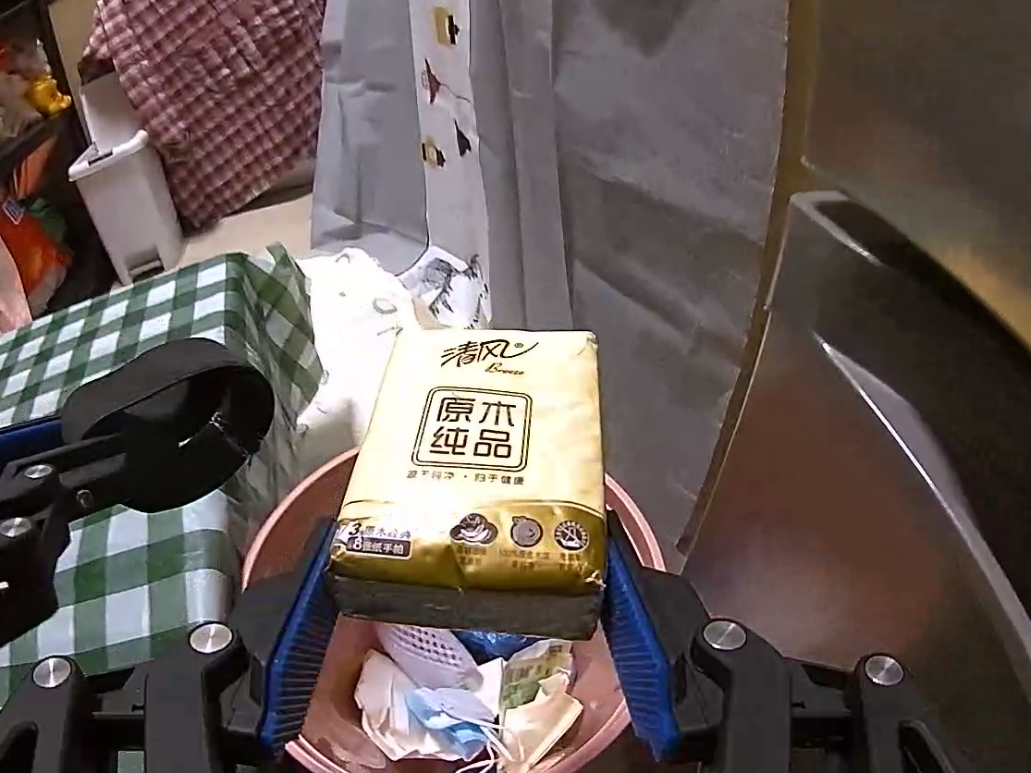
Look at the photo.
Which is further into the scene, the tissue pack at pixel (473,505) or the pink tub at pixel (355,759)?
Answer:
the pink tub
